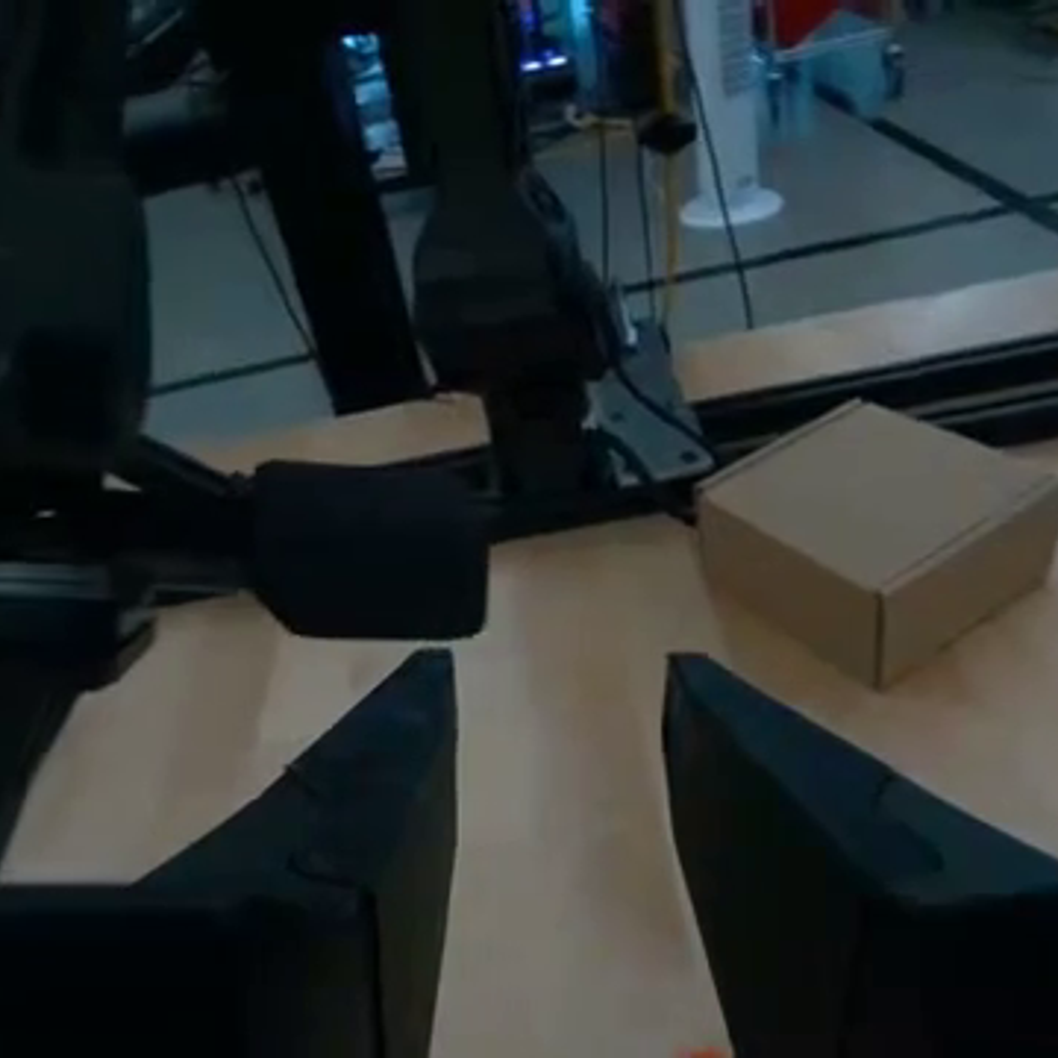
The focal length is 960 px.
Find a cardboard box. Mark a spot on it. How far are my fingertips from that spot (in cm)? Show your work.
Where the fingertips would meet: pixel (551, 696), depth: about 10.9 cm
Cardboard box: pixel (883, 536), depth: about 37.8 cm
Forward = object depth - fingertip depth = 37.8 - 10.9 = 26.9 cm
Right of the fingertips: about 15.8 cm
Down from the fingertips: about -1.7 cm
Total distance = sqrt(forward^2 + right^2 + down^2) = sqrt(26.9^2 + 15.8^2 + (-1.7)^2) = 31.2 cm
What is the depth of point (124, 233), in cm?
12.0
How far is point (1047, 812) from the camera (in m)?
0.323
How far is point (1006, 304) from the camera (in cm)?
58.4
